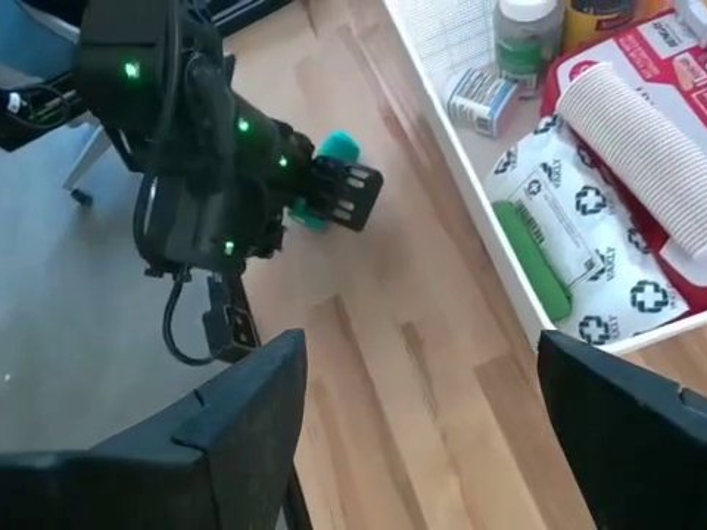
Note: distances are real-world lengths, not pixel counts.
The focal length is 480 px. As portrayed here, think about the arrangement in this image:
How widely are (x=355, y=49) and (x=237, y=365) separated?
58.6 centimetres

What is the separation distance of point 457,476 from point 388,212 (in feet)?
0.85

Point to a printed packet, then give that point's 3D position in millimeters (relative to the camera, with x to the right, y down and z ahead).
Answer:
(569, 221), at (162, -33, 348)

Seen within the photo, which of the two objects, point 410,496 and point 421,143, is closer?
point 410,496

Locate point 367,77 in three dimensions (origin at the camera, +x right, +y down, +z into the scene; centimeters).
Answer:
(1.8, -22.6, 57.5)

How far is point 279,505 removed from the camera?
8.7 centimetres

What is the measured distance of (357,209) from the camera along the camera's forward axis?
0.41m

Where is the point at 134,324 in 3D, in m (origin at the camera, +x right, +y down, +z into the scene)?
(-0.772, 0.212, 1.740)

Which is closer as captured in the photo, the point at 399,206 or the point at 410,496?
the point at 410,496

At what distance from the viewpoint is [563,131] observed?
36.6cm

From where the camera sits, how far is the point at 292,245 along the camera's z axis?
52.4 cm

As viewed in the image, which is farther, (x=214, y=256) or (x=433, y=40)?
(x=433, y=40)

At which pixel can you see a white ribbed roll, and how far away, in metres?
[656,147], 0.317 metres

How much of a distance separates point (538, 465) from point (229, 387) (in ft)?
1.23

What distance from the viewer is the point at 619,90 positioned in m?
0.35

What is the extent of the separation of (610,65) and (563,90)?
0.144 feet

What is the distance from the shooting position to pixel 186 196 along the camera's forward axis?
32.0 cm

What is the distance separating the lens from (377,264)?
19.10 inches

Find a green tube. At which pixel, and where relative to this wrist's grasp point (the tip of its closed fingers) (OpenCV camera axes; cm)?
[530,253], offset (11.8, -2.7, 25.0)

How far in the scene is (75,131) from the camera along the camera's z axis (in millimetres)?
2212
